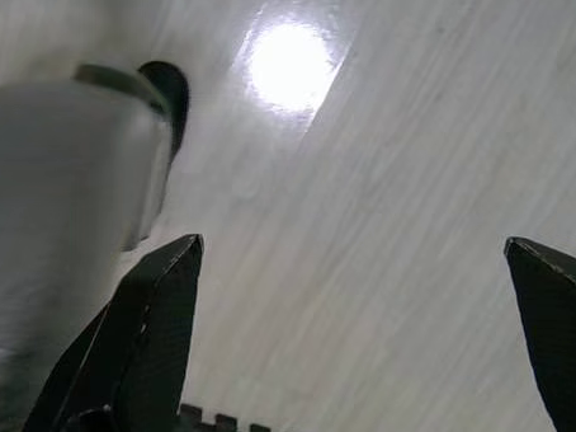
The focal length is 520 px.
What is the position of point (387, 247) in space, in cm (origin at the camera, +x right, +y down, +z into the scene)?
(12.7, 3.9, 65.7)

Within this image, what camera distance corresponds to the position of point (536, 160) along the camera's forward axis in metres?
0.643

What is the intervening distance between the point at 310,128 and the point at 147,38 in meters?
0.203

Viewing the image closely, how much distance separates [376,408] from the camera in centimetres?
74.4

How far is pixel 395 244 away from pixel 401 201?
0.190 ft

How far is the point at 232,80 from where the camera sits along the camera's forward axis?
1.874ft

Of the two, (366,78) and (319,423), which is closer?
(366,78)

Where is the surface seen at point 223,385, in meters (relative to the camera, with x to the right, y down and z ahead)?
(-0.086, 0.225, 0.703)

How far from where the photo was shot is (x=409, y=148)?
61.7 cm

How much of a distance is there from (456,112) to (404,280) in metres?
0.225

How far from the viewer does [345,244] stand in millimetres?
651

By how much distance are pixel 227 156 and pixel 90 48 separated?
0.185 m

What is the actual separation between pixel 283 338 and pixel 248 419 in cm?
13.3

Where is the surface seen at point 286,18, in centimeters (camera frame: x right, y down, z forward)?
(-0.3, -21.8, 55.5)

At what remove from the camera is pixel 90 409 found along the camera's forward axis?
0.223ft

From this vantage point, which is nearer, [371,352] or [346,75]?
[346,75]

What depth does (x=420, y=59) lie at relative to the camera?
22.86 inches

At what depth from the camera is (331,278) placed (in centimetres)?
66.4

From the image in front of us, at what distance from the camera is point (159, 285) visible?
0.283 feet

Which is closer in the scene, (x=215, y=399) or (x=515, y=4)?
(x=515, y=4)

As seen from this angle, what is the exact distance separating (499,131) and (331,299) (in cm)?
29.9
